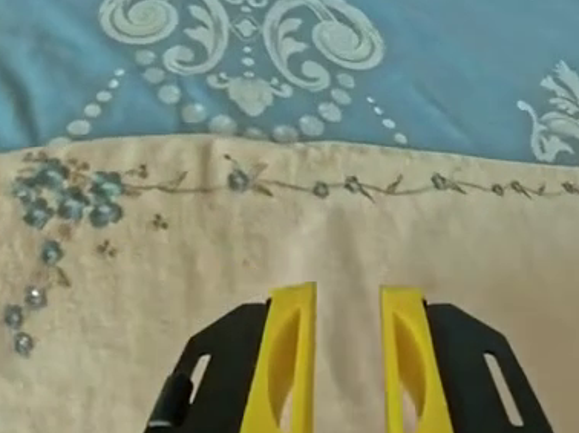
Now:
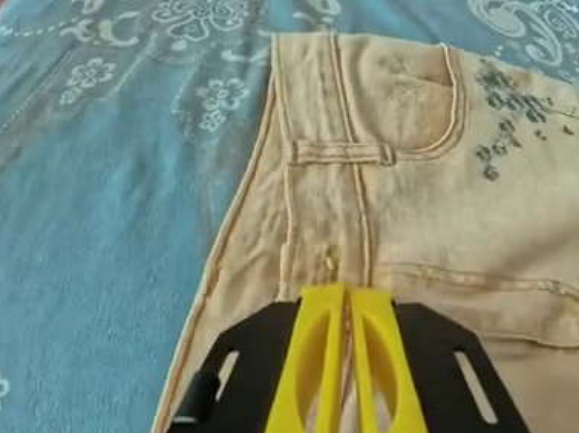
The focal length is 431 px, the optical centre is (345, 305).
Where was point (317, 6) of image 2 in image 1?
out of view
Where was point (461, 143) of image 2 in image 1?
out of view
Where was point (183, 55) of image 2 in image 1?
out of view
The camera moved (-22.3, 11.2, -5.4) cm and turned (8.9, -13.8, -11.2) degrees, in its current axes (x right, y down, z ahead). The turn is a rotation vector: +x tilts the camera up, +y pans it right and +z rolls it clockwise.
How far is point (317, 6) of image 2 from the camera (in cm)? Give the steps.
Same point in image 1: out of view, so can't triangulate
Estimated depth ~ 35.2 cm
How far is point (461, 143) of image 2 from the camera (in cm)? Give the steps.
Same point in image 1: out of view, so can't triangulate
Estimated depth ~ 27.8 cm
